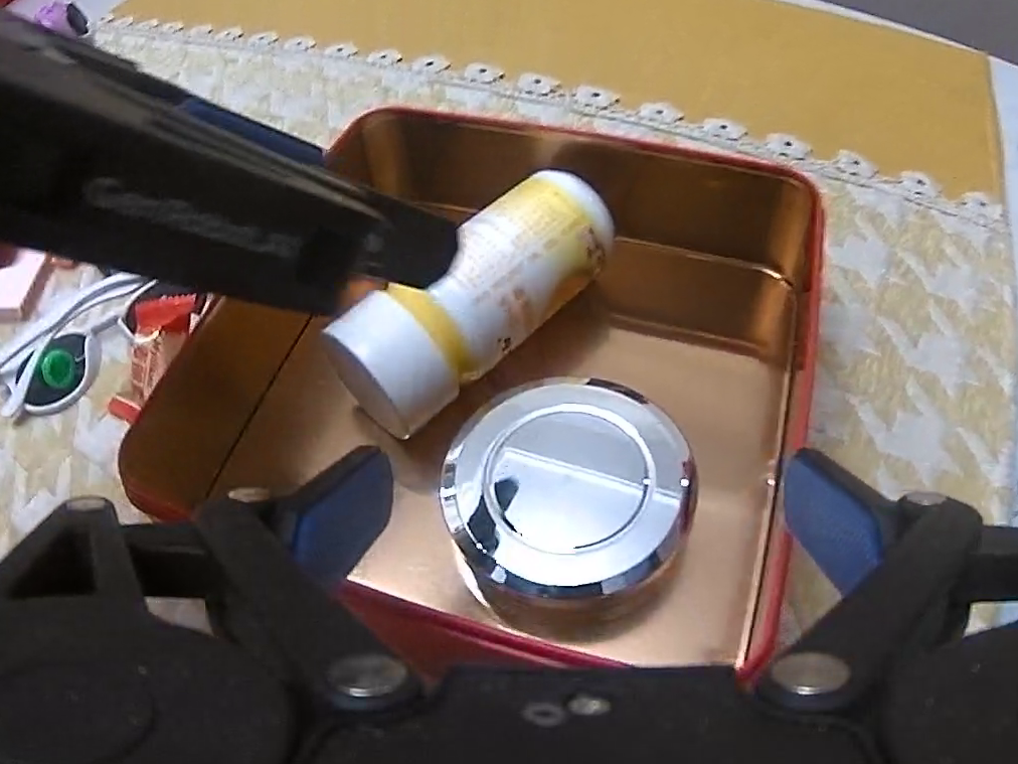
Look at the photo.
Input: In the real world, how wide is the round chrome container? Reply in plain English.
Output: Best guess: 7.4 centimetres.
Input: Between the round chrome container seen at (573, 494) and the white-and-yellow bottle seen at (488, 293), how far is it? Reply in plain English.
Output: Close to 7.0 centimetres.
